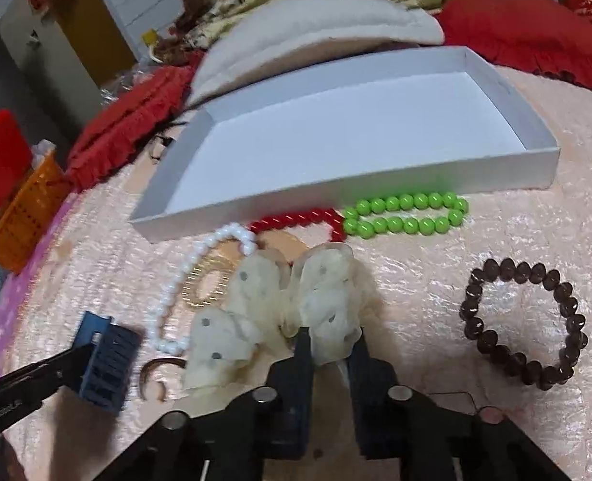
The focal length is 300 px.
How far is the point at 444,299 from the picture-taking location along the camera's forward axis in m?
0.133

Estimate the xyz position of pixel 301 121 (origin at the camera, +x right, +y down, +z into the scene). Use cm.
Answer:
(0.4, -12.4, 29.1)

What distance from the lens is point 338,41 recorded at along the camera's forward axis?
0.331 meters

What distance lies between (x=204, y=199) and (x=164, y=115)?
0.250 metres

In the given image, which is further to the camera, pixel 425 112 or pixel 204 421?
pixel 425 112

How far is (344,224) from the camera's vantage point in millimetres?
179

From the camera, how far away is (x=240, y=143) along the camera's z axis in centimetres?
31.0

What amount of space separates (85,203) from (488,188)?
0.591 metres

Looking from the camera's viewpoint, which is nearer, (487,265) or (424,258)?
(487,265)

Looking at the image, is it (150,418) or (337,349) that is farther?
(150,418)

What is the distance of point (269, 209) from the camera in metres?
0.200

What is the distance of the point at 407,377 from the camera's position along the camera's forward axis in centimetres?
11.7

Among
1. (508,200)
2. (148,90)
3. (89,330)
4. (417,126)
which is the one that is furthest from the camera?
(148,90)

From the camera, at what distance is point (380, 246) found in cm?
16.7

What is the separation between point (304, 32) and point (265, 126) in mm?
174

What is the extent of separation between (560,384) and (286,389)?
12.3cm

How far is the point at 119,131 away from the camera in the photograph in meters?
0.410

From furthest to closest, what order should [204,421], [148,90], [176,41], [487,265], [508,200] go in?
1. [176,41]
2. [148,90]
3. [508,200]
4. [487,265]
5. [204,421]

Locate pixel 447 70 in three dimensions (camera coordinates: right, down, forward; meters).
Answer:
(0.168, -0.203, 0.270)

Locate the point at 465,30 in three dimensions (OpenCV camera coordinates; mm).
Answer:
(233, -313, 297)

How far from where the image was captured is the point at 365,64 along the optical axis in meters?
0.292

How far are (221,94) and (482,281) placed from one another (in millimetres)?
479

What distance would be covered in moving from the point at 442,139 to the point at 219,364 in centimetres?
21.7
